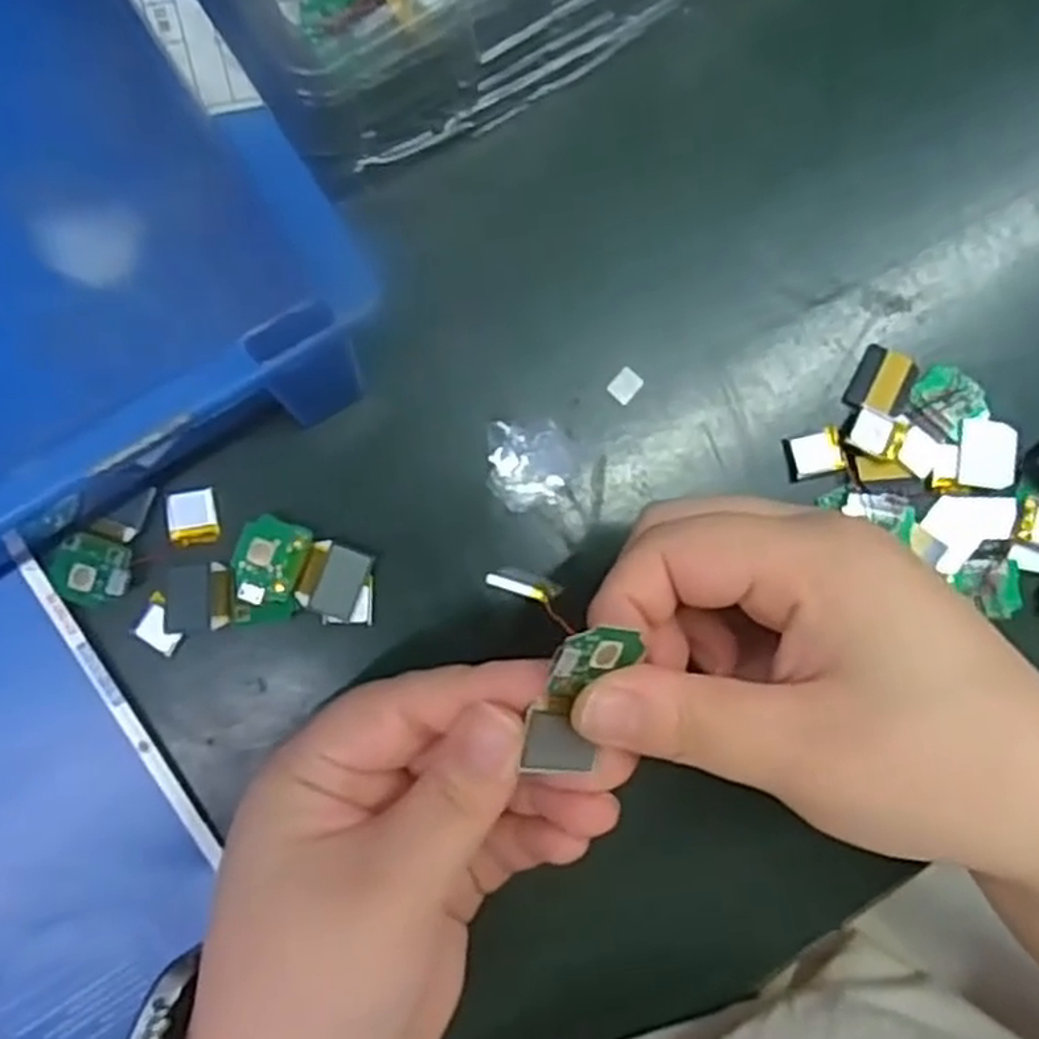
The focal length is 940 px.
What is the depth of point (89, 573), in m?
0.27
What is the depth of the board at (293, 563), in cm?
28.2
